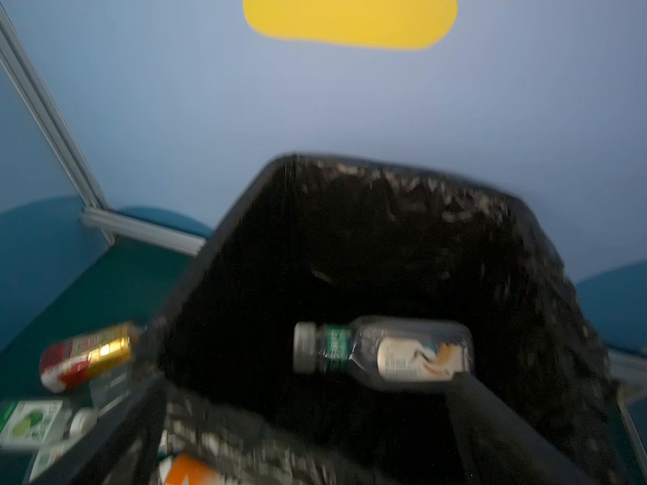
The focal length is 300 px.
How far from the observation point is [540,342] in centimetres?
26.7

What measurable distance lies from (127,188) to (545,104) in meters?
0.768

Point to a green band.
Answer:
(337,348)

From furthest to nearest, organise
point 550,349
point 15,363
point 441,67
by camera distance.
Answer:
1. point 15,363
2. point 441,67
3. point 550,349

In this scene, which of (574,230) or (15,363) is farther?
(15,363)

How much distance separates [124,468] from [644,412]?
80.2 centimetres

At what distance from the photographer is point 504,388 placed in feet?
1.026

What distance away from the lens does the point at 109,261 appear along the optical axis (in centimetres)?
74.1

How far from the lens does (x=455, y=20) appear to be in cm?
31.4

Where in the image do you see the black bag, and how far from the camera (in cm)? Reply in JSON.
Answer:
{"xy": [381, 206], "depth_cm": 37.1}

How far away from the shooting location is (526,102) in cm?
35.2

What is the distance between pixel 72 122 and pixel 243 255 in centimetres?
54.6

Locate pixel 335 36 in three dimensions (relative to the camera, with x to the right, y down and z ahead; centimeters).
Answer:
(1.3, -23.6, 34.8)

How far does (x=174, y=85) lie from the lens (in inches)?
17.42

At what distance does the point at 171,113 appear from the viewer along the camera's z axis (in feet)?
1.576

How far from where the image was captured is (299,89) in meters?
0.402

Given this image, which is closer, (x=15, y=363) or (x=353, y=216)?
(x=353, y=216)

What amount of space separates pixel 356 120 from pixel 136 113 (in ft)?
1.307

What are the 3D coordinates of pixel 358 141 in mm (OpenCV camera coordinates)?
(50, -141, 435)
